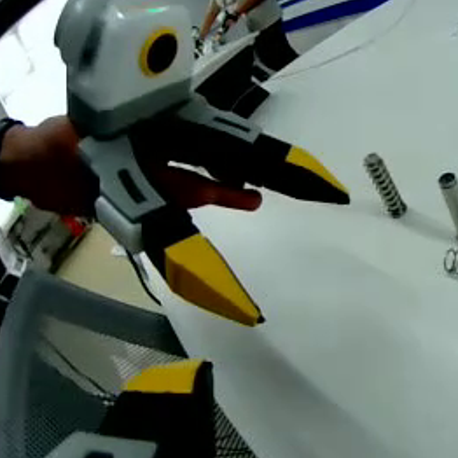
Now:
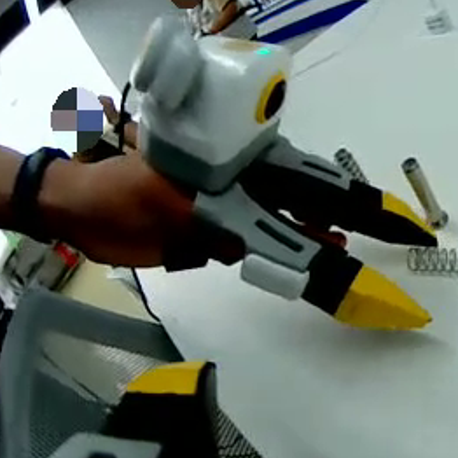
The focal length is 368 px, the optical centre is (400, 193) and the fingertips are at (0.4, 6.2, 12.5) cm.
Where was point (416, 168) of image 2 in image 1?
[455, 185]
